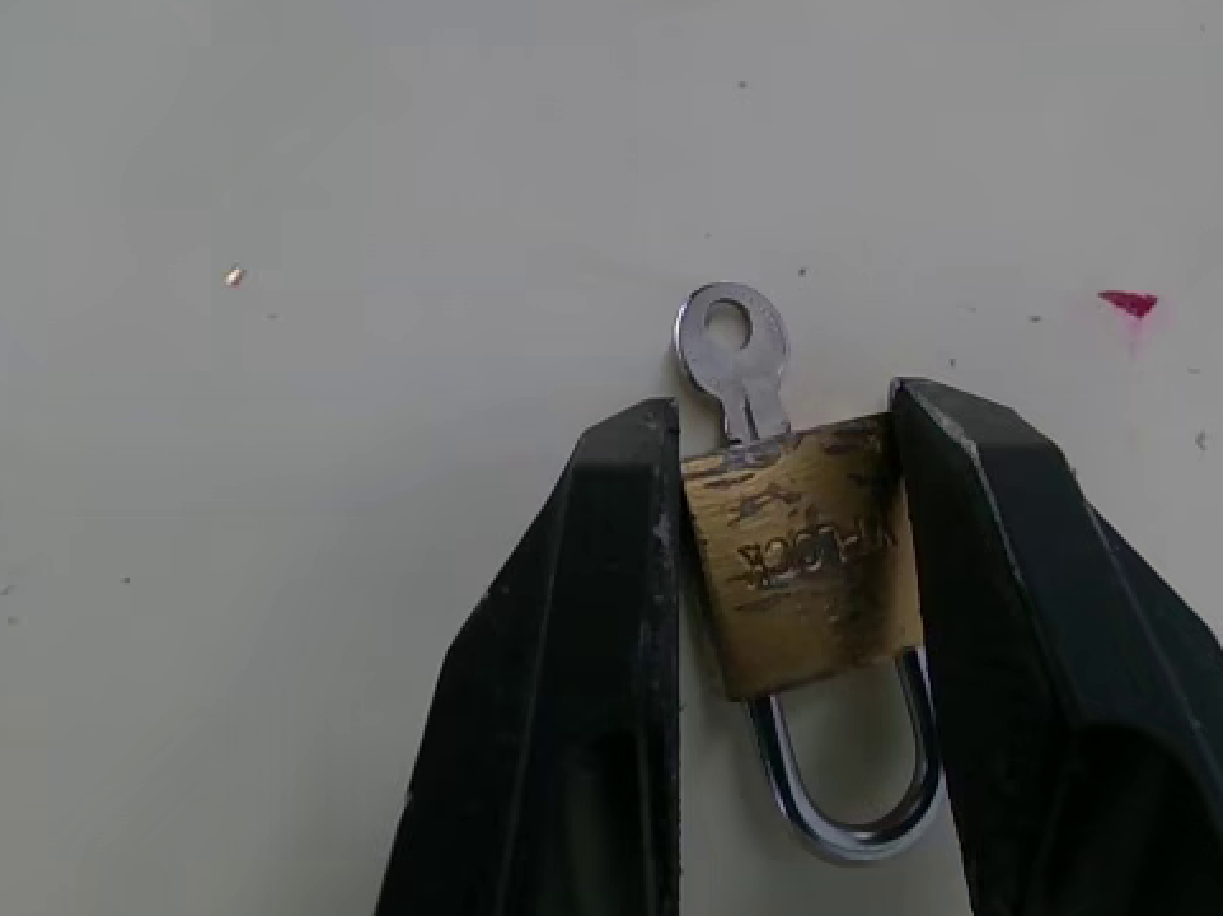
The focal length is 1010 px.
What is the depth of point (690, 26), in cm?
11.8
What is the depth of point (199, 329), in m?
0.104
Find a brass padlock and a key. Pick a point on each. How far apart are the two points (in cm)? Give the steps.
Brass padlock: at (802, 586), depth ≈ 9.5 cm
Key: at (736, 357), depth ≈ 10.6 cm
Offset in the image plane ≈ 2.2 cm
Depth offset = 10.6 - 9.5 = 1.1 cm
Distance = √(offset in the image plane² + depth offset²) = √(2.2² + 1.1²) = 2.5 cm
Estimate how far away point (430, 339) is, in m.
0.106
